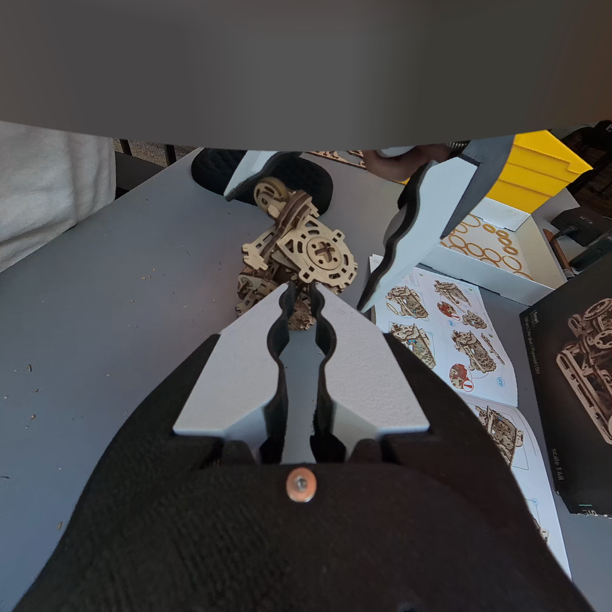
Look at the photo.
How far is the point at (200, 442) from me, looking through this camera? I need it in cm.
Answer: 6.2
Hey, which is nearer the camera, the point at (531, 425) or the point at (347, 171)?
Answer: point at (531, 425)
am i right that the point at (524, 311) is further from camera than the point at (160, 538)
Reply YES or NO.
Answer: YES
which one is more distant the point at (193, 405) or the point at (293, 228)
Answer: point at (293, 228)
The point at (200, 442) and the point at (531, 425): distance? I need it in cm.
Answer: 28.7
